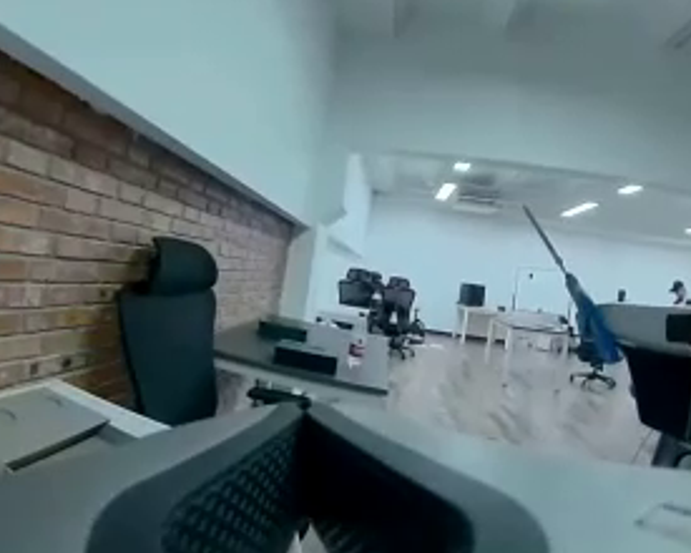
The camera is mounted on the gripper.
grey box pixel	(31, 433)
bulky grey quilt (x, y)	not in the image
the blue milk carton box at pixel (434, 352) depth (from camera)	not in this picture
